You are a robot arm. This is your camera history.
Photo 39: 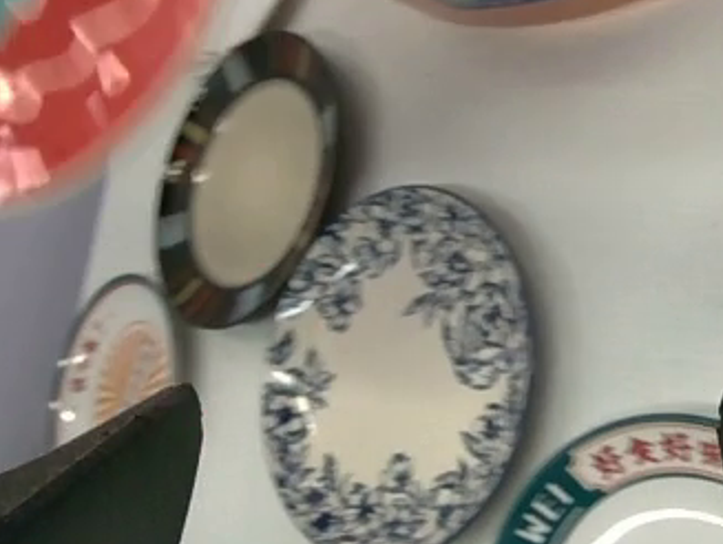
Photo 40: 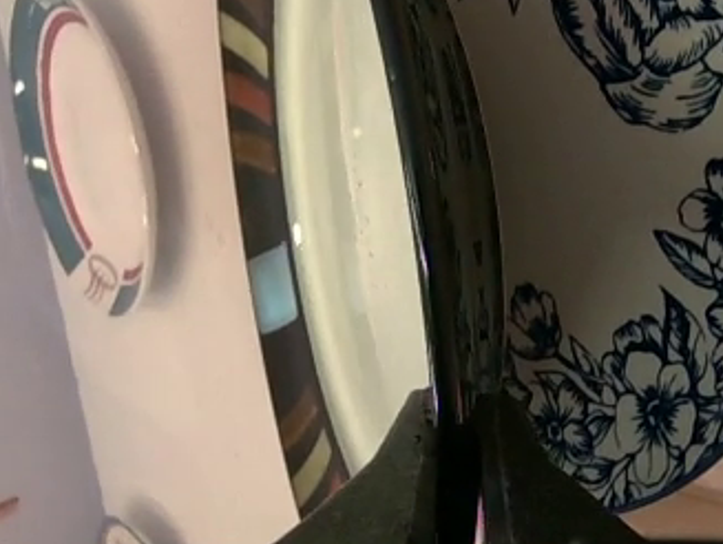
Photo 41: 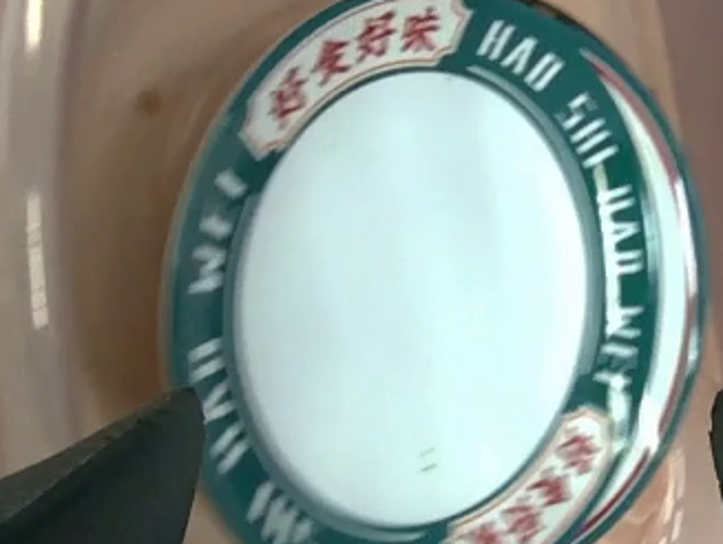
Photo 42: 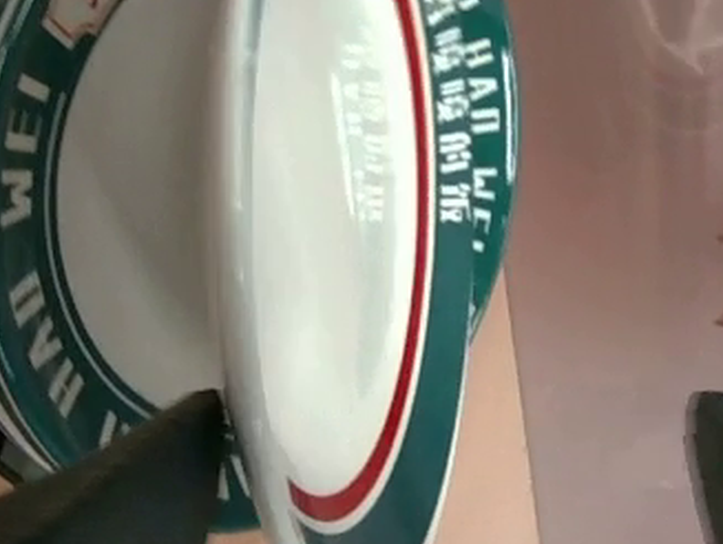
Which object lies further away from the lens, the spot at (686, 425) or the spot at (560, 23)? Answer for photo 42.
spot at (686, 425)
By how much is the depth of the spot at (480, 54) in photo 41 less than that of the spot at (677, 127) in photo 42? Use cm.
5.3
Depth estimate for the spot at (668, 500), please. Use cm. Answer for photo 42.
47.9
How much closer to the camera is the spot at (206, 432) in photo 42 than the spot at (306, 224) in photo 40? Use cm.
10.6
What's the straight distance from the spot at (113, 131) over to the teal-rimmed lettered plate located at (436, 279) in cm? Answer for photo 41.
11.9
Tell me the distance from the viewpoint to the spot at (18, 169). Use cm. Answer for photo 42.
19.1
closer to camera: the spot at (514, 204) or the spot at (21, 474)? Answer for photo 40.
spot at (514, 204)
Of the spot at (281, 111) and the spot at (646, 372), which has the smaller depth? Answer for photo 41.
spot at (281, 111)
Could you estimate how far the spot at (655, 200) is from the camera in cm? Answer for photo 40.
18.4
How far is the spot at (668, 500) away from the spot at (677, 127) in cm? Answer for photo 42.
23.3
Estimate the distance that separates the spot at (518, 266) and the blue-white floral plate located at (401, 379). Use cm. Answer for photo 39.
9.9
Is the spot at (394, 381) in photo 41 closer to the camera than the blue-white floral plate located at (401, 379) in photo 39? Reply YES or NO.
YES.
